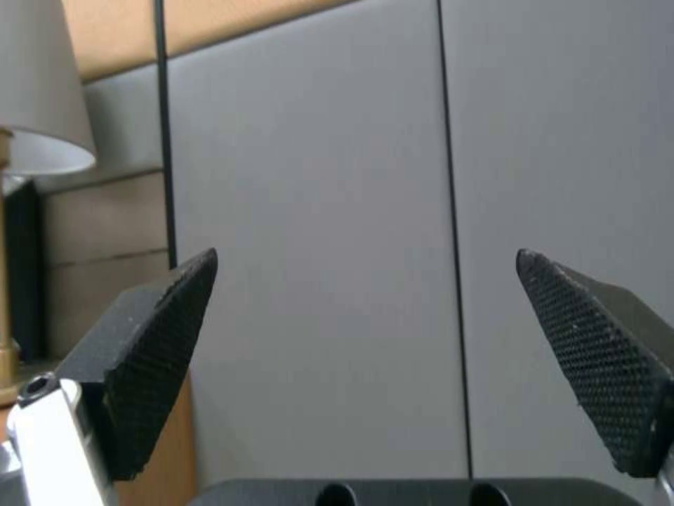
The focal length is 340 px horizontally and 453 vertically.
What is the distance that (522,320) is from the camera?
513 millimetres

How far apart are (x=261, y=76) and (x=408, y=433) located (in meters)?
0.533

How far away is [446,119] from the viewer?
0.526 m

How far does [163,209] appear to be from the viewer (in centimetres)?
69.8

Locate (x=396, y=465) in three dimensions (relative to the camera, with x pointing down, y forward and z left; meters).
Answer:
(0.275, 0.587, -0.100)

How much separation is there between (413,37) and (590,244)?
0.344m

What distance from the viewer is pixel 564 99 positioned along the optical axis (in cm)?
47.4

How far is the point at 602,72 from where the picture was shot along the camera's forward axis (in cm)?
45.8

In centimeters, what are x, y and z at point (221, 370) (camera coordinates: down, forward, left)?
(17.5, 67.4, 23.0)

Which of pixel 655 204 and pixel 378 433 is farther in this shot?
pixel 378 433

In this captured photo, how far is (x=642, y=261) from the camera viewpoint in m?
0.462

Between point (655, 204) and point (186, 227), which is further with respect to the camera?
point (186, 227)

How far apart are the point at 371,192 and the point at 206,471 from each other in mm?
537

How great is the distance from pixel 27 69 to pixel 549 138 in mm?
824

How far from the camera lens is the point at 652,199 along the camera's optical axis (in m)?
0.454

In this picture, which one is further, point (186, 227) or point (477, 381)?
point (186, 227)

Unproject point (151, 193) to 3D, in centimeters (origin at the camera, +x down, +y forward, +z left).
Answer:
(-9.1, 70.4, 38.6)

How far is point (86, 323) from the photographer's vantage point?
769mm

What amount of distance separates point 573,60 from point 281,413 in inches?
24.79

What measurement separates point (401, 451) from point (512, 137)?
417mm

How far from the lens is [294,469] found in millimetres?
641
